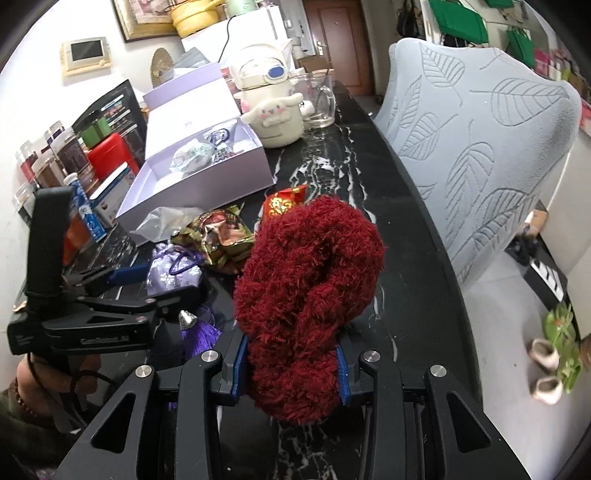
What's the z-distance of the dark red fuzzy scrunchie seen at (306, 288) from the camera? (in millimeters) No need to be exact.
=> 87
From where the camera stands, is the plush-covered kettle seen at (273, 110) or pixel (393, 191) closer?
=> pixel (393, 191)
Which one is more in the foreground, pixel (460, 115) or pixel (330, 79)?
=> pixel (460, 115)
